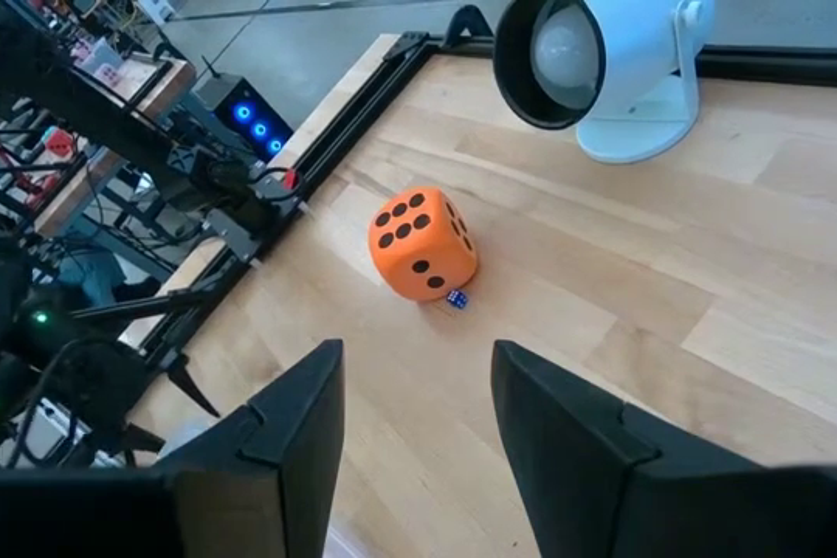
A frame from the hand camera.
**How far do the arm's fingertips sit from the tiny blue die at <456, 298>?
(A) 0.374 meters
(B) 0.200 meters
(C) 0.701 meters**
(A)

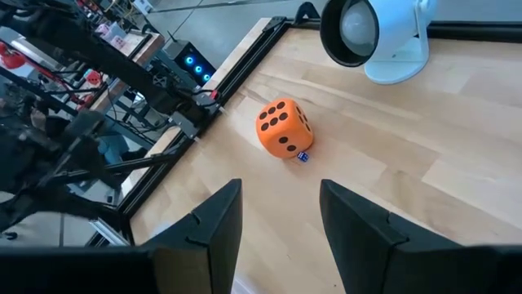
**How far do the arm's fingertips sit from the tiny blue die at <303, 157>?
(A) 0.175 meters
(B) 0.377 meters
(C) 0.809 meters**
(B)

